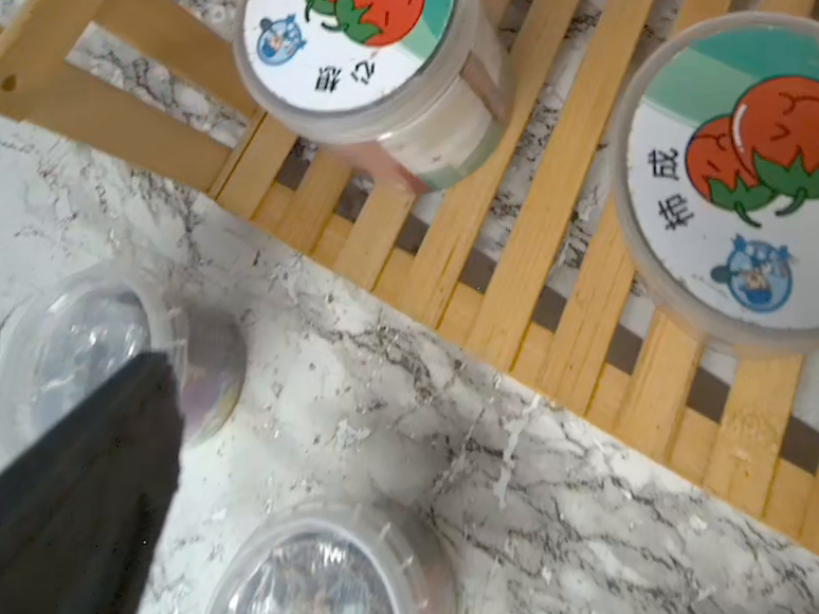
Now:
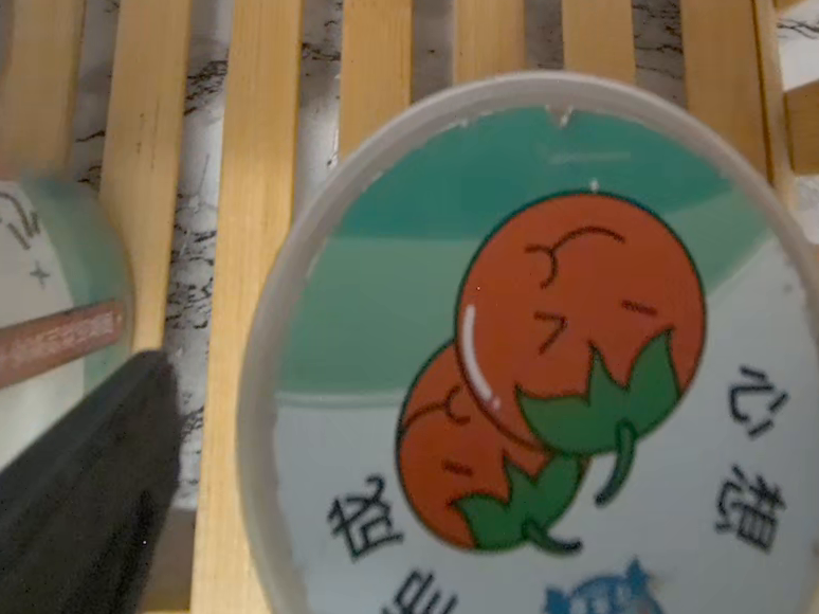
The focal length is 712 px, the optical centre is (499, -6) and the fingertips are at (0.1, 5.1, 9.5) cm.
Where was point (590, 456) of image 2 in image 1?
[779, 193]
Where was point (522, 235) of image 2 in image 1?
[781, 86]
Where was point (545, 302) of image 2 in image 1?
[782, 120]
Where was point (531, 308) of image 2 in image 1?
[774, 119]
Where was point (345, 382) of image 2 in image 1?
[673, 107]
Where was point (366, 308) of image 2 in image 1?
[693, 82]
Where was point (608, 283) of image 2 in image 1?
[818, 126]
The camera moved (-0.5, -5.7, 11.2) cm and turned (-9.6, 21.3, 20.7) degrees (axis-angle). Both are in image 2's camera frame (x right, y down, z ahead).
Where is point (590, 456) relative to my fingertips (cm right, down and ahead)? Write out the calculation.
Same point in image 1: (779, 193)
Lens distortion: small
Corrected for the turn = (779, 193) rotated by (9.6, -21.3, -20.7) degrees = (529, 5)
Disparity in y = 5 - 456 = -451 px
Pixels from centre = 5 - (-6) = 11 px
Depth = (focal length · move down - pixels from centre · move ahead) / disparity = (712 · (-5.7) - 11 · 11.2) / (-451) = (-4058.4 - 123.2) / (-451) = -4181.6 / (-451) = 9.3 cm
Right of the camera ≈ 1.2 cm
Down from the camera ≈ 5.6 cm
From the fingertips = (right, down, depth) - fingertips = (1.2, 5.6, 9.3) - (0.1, 5.1, 9.5) = (1.1, 0.5, -0.2) cm
Would closing now pinch that exact spot? yes
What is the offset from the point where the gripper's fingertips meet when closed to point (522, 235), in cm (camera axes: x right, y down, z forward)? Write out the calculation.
Same point in image 1: (781, 86)
Lens distortion: small
Corrected for the turn = (781, 86) rotated by (9.6, -21.3, -20.7) degrees = (500, -87)
Disparity in y = -87 - 235 = -322 px
Pixels from centre = -87 - (-6) = -81 px
Depth = (focal length · move down - pixels from centre · move ahead) / disparity = (712 · (-5.7) - (-81) · 11.2) / (-322) = (-4058.4 - (-907.2)) / (-322) = -3151.2 / (-322) = 9.8 cm
Right of the camera ≈ 0.3 cm
Down from the camera ≈ 3.1 cm
From the fingertips = (right, down, depth) - fingertips = (0.3, 3.1, 9.8) - (0.1, 5.1, 9.5) = (0.2, -2.0, 0.3) cm
Would closing now pinch that exact spot? maybe
